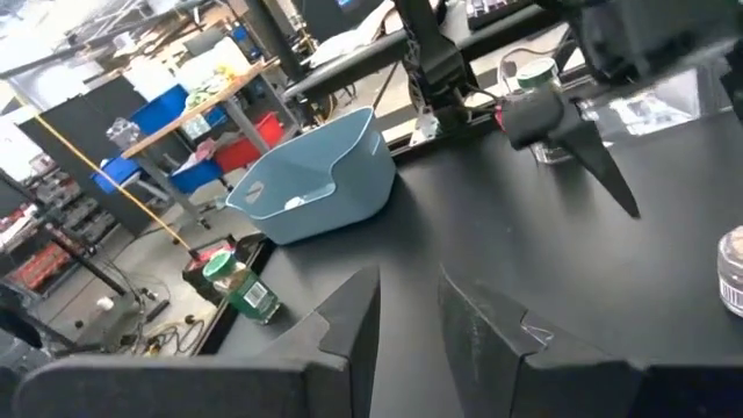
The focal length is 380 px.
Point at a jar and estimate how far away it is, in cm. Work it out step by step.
Location: (251, 297)
Endpoints: (211, 257), (271, 317)
Size in the image = √((271 − 211)² + (317 − 257)²) = 85 px
True size ≈ 11.6 cm
Depth = focal length × true size ÷ size in the image = 380 × 11.6 ÷ 85 = 51.9 cm
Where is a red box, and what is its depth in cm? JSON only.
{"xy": [238, 155], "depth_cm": 335.9}
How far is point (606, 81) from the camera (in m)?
0.242
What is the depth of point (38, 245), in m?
2.892
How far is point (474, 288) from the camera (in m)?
0.086
